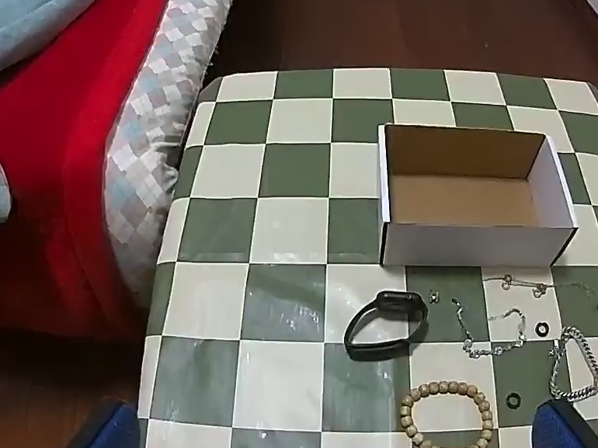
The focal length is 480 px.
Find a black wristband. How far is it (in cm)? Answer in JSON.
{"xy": [388, 304], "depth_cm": 41.5}
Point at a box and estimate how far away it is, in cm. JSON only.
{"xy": [466, 196], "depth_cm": 49.7}
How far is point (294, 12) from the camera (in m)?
1.466
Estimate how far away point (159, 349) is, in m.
0.416
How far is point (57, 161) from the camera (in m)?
0.479
